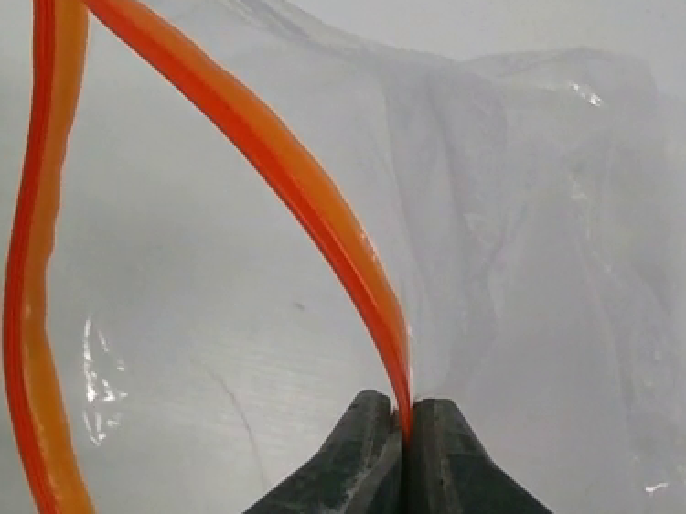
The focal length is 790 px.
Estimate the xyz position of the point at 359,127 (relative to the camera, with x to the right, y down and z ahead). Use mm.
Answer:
(10, -67, 416)

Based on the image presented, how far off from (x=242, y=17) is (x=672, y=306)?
273mm

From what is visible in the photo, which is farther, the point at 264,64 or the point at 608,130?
the point at 264,64

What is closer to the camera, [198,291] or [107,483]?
[107,483]

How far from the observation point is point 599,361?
0.355 m

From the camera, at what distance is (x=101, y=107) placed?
1.470 feet

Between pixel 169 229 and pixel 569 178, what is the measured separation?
20.5 centimetres

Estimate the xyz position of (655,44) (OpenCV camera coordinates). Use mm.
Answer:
(165, -112, 410)

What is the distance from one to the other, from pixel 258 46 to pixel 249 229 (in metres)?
0.103

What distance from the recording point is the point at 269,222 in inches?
16.11

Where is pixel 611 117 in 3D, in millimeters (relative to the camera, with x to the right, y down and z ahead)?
(138, -71, 397)

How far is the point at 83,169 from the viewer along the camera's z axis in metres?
0.437

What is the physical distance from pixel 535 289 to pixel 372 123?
12.2 centimetres

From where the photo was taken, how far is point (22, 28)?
477mm

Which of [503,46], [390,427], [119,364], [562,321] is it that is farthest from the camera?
[503,46]

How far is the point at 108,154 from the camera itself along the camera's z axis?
17.25 inches

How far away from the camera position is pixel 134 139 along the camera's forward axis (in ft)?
1.439

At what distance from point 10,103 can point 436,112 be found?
0.775ft

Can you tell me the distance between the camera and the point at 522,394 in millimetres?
356

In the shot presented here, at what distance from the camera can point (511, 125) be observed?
0.405 m

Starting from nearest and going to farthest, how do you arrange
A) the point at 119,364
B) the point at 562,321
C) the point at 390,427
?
the point at 390,427
the point at 562,321
the point at 119,364

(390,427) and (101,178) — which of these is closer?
(390,427)

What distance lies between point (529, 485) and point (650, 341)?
0.088m
